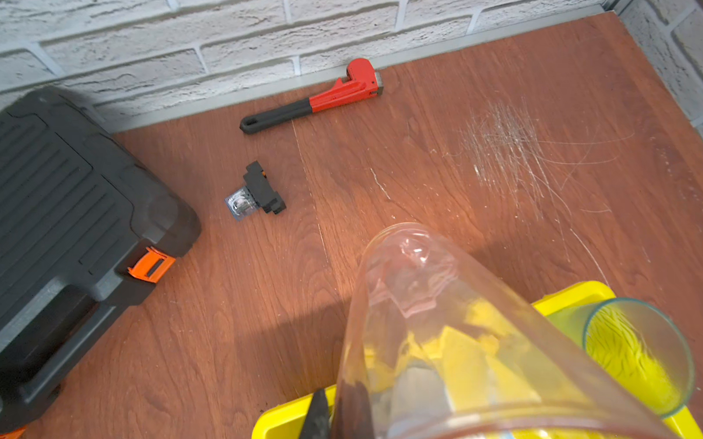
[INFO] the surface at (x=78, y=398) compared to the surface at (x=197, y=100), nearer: The surface at (x=78, y=398).
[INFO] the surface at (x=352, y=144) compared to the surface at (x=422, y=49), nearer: The surface at (x=352, y=144).
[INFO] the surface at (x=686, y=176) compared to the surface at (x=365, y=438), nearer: The surface at (x=365, y=438).
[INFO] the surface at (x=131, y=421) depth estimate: 32.5 centimetres.
